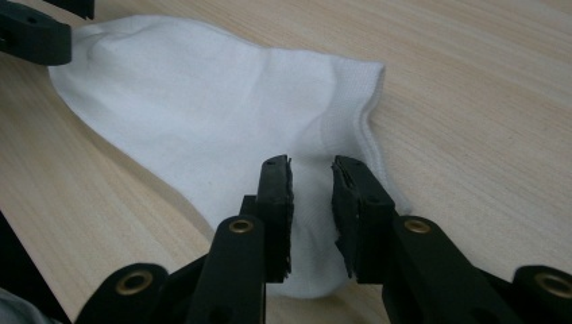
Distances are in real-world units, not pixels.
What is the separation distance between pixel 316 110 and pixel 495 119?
0.076m

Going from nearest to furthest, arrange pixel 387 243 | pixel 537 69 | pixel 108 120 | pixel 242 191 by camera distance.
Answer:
pixel 387 243 → pixel 242 191 → pixel 537 69 → pixel 108 120

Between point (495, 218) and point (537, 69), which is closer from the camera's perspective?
point (495, 218)

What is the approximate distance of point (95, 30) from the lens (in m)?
0.172

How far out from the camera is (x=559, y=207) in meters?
0.103

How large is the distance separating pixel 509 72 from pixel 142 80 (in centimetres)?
17.3

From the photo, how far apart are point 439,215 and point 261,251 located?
0.079m

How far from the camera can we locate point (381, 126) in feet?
0.415

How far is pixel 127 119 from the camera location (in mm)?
144

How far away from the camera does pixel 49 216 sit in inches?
5.36

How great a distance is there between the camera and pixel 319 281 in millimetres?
88

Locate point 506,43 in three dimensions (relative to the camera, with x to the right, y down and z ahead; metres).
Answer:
(0.101, -0.054, 0.133)

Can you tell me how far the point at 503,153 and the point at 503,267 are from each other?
0.143 ft

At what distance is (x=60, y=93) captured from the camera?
6.17 inches

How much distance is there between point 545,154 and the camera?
0.364 feet

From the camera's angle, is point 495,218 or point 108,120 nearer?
point 495,218

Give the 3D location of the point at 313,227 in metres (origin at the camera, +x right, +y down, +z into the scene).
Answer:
(0.009, 0.021, 0.092)

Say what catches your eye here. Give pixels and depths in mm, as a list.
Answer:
- sock [201,101]: 142 mm
